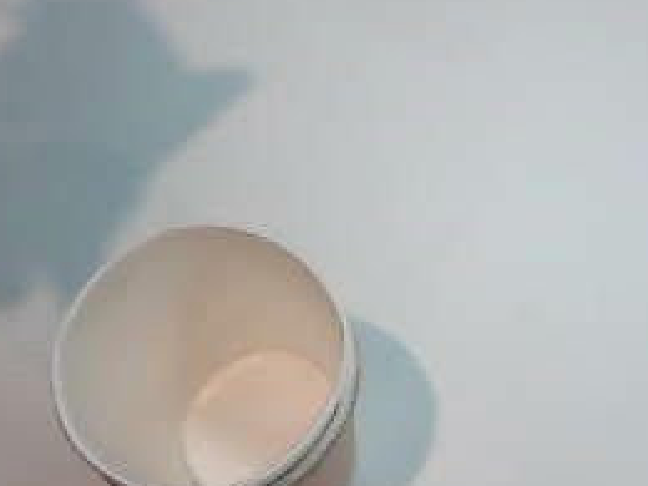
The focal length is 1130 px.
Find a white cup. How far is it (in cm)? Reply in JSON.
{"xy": [205, 357], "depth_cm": 38.7}
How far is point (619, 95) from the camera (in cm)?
44.9
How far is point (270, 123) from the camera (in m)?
0.449
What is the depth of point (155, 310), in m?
0.340
